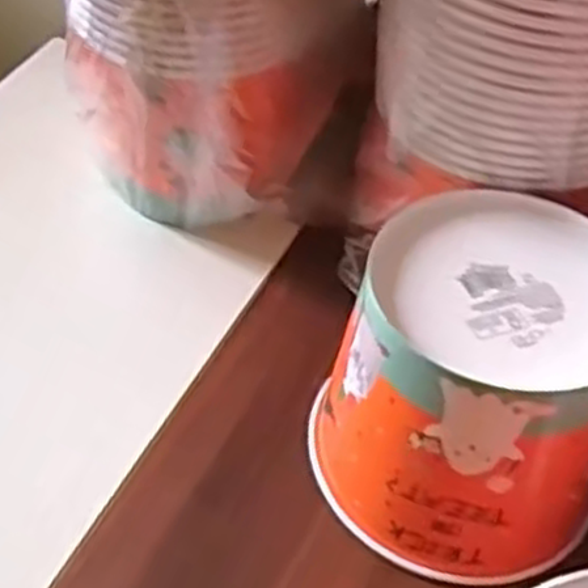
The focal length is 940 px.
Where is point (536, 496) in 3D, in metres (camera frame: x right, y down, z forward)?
(0.115, 0.097, 0.451)

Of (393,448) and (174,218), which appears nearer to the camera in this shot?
(393,448)

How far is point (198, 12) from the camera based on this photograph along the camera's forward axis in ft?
1.665

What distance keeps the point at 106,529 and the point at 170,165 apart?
0.247m

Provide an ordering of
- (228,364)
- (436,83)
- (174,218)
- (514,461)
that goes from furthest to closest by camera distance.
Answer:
(174,218) > (228,364) > (436,83) > (514,461)

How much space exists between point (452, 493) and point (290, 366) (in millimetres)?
160

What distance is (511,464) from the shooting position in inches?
16.77

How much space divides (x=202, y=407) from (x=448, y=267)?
176 millimetres

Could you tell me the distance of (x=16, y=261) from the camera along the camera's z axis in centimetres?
67.1

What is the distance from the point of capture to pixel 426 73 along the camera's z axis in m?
0.472

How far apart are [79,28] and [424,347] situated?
30.3cm

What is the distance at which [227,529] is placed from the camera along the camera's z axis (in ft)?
1.623

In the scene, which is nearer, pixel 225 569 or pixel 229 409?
pixel 225 569

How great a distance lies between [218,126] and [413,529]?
0.845 feet

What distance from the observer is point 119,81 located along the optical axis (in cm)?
58.4

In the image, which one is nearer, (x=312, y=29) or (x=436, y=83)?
(x=436, y=83)

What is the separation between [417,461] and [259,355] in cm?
16.2

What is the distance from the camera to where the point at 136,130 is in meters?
0.604

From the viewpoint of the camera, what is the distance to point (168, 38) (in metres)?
0.527

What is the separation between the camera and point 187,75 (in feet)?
1.797

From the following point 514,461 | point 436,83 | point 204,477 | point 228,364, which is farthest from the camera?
point 228,364

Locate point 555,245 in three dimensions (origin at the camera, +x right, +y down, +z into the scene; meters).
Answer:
(0.131, -0.024, 0.482)

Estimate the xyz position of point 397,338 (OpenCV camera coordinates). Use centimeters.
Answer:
(4.6, 2.0, 42.5)
